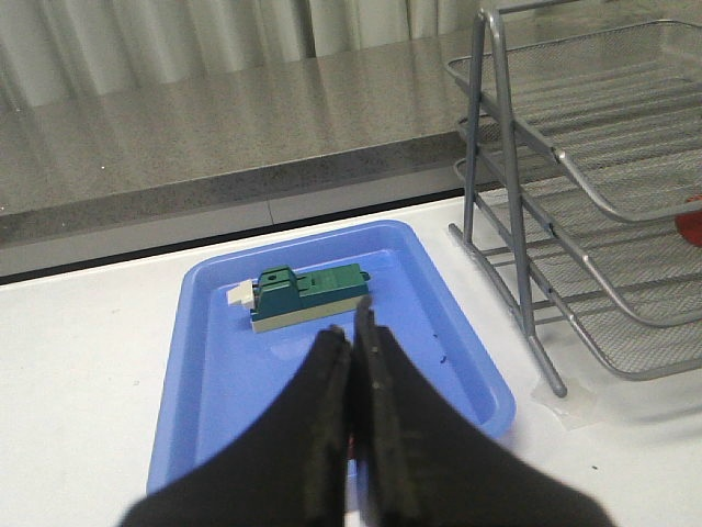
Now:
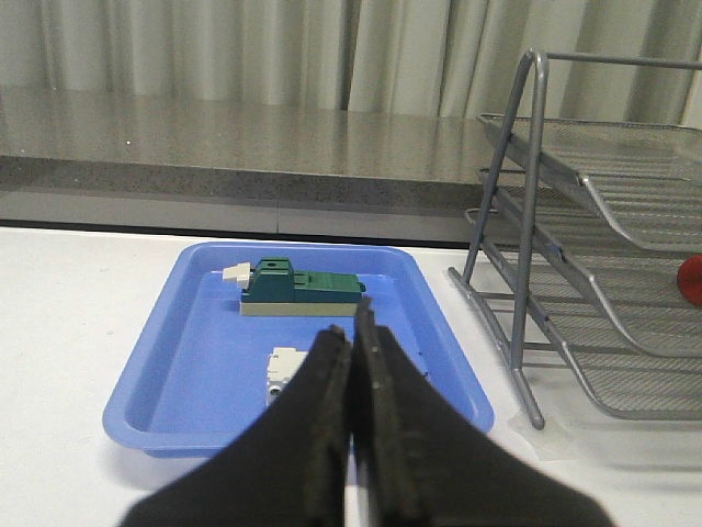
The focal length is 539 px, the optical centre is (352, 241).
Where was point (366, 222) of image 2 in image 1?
[358, 193]
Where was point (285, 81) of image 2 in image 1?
[245, 42]
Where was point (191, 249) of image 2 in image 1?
[192, 272]
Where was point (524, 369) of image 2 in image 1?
[539, 330]
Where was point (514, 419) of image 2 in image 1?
[537, 390]
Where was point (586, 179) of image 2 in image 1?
[562, 155]
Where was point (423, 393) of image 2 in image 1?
on the gripper
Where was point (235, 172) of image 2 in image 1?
[215, 178]
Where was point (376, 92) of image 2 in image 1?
[341, 29]
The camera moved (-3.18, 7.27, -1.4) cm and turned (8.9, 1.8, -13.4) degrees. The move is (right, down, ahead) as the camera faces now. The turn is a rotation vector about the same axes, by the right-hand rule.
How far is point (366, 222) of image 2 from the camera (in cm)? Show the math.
Same point in image 1: (358, 193)
Lens distortion: small
Corrected for the turn = (358, 193) rotated by (-8.9, -1.8, 13.4) degrees = (342, 277)
Parallax in y = 277 - 222 = 55 px
Pixels from centre = 277 - 241 = 36 px
Depth = (focal length · move down - pixels from centre · move ahead) / parallax = (539 · 7.27 - 36 · (-1.4)) / 55 = (3918.53 - (-50.4)) / 55 = 3968.93 / 55 = 72.2 cm
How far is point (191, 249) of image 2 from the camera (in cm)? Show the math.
Same point in image 1: (192, 272)
Lens distortion: small
Corrected for the turn = (192, 272) rotated by (-8.9, -1.8, 13.4) degrees = (158, 316)
Parallax in y = 316 - 249 = 67 px
Pixels from centre = 316 - 241 = 75 px
Depth = (focal length · move down - pixels from centre · move ahead) / parallax = (539 · 7.27 - 75 · (-1.4)) / 67 = (3918.53 - (-105)) / 67 = 4023.53 / 67 = 60.1 cm
